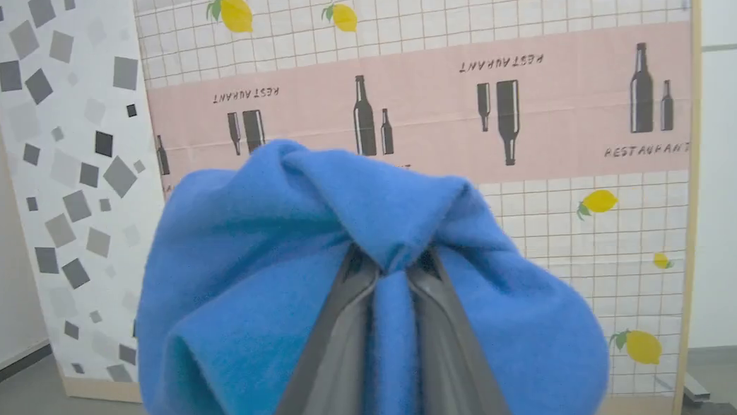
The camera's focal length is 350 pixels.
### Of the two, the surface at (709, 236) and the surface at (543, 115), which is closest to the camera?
The surface at (543, 115)

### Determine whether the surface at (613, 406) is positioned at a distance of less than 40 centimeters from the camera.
No

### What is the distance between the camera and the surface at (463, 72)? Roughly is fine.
69 centimeters

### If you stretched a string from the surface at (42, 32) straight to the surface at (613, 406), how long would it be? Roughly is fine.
159 centimeters

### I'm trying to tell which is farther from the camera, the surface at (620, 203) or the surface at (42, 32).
The surface at (42, 32)

